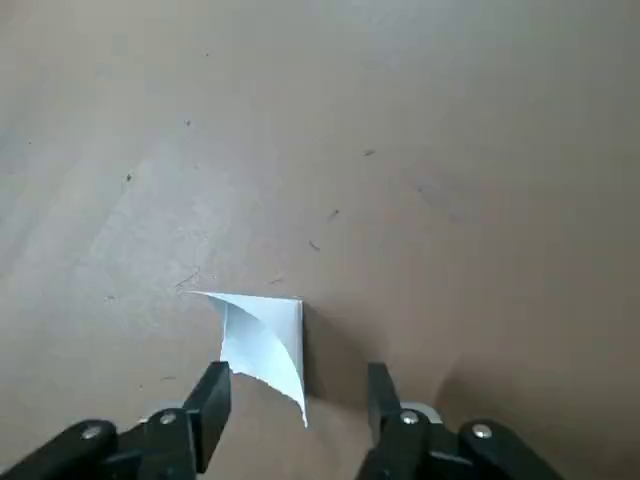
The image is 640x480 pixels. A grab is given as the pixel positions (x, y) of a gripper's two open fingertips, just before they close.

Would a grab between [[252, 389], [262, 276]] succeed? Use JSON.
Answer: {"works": true}

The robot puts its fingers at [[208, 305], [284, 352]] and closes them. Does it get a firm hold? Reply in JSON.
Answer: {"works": false, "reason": "finger_hits_object"}

